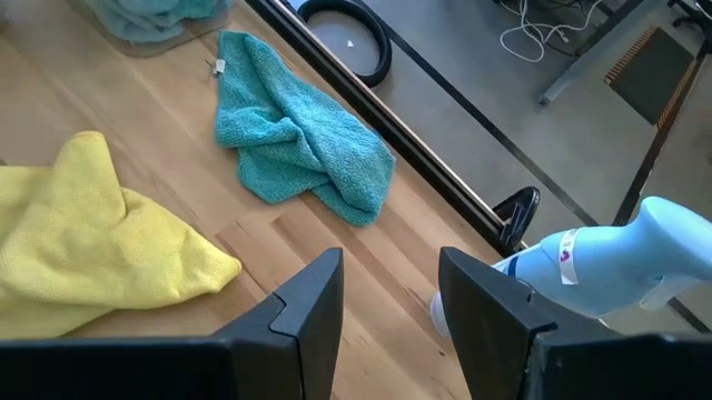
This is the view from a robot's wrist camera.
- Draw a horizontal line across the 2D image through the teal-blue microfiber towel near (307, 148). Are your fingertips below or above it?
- below
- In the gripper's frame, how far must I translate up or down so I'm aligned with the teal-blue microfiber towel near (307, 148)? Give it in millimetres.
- 24 millimetres down
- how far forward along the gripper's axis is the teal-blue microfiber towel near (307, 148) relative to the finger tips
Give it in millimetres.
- 268 millimetres
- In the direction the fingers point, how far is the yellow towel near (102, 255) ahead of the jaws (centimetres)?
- 14.1 centimetres
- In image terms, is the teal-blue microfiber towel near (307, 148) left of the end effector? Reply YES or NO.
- YES
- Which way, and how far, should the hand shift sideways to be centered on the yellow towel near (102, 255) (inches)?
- 8.1 inches left
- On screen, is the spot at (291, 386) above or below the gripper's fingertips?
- below
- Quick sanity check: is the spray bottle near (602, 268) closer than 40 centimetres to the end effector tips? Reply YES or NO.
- YES
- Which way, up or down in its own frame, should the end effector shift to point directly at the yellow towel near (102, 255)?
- down
